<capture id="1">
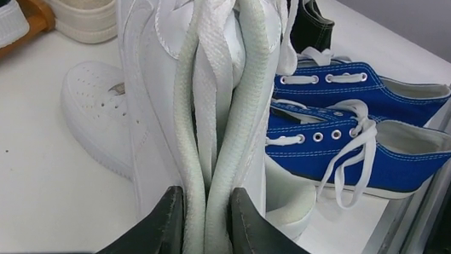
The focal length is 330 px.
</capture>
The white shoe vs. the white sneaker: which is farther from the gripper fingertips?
The white shoe

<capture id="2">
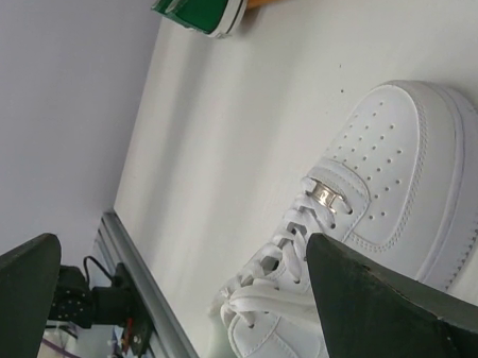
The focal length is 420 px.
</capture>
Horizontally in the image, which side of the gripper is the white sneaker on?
Right

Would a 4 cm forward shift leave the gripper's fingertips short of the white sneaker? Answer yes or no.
Yes

